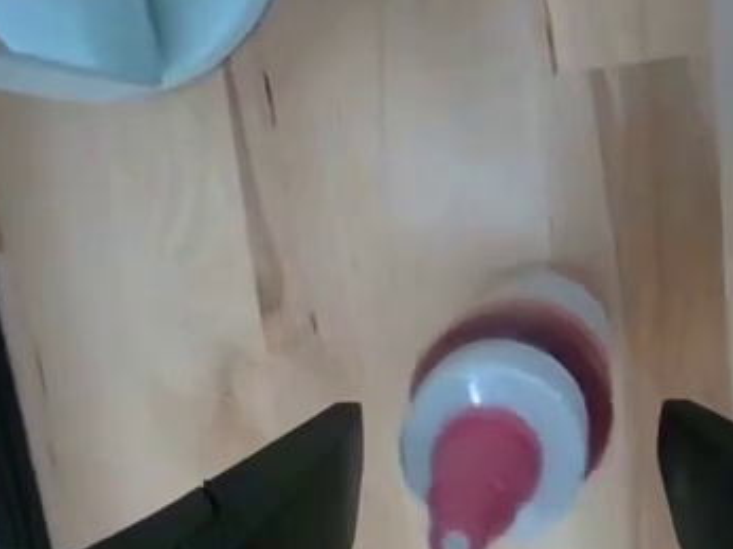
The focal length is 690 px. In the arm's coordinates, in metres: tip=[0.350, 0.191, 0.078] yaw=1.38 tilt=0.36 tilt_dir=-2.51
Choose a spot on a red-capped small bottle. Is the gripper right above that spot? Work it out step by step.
Red-capped small bottle: at (503, 427)
Going straight down, the gripper lands at: (518, 436)
Offset right in the image ~ 0.001 m
Offset up in the image ~ 0.005 m
Image right, in the arm's axes = (cos(yaw), sin(yaw)) = (cos(1.38), sin(1.38)) = (0.190, 0.982)
Image up, in the arm's axes = (-sin(yaw), cos(yaw)) = (-0.982, 0.190)
Move = offset right * image right + offset up * image up = 0.001 * (0.190, 0.982) + 0.005 * (-0.982, 0.190) = (-0.005, 0.002) m
Target = tip + move = (0.350, 0.191) + (-0.005, 0.002) = (0.345, 0.193) m
Distance to move = sqrt((-0.005)**2 + 0.002**2) = 0.005 m
Lined up (within 0.02 m)? 0.005 < 0.02, so yes
